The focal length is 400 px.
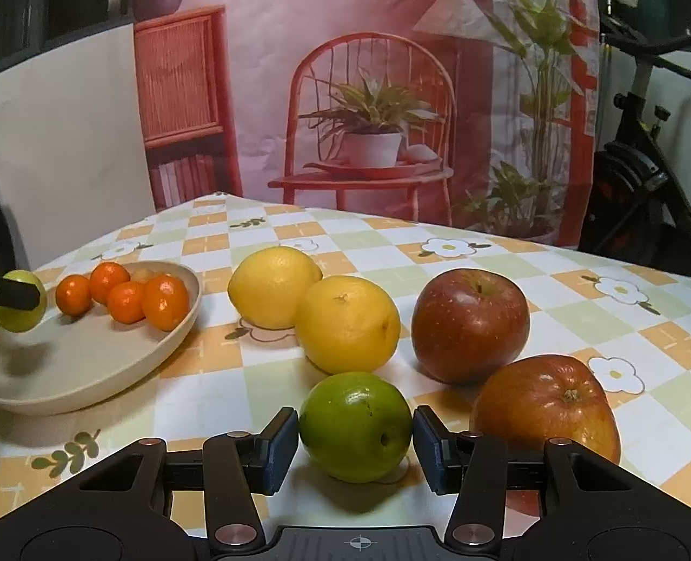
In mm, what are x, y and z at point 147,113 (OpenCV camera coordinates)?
(-436, -380, 765)

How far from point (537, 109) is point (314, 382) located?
106.6cm

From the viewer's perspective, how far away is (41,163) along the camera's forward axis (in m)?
0.973

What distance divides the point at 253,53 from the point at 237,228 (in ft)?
1.698

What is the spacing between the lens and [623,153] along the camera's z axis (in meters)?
1.006

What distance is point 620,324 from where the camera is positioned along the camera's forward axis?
10.24 inches

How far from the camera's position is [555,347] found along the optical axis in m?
0.240

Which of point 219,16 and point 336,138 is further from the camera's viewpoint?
point 336,138

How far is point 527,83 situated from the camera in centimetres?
92.6

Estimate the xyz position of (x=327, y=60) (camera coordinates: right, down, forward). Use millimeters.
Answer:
(-43, -498, 817)

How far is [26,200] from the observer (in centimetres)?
99.7

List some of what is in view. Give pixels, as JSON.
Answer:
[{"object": "plate", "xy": [93, 376]}]

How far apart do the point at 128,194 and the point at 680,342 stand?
1.306 m

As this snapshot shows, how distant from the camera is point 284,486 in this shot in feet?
0.520

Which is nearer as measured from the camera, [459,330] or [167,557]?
[167,557]

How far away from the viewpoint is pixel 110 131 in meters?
1.008

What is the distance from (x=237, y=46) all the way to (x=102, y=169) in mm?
605
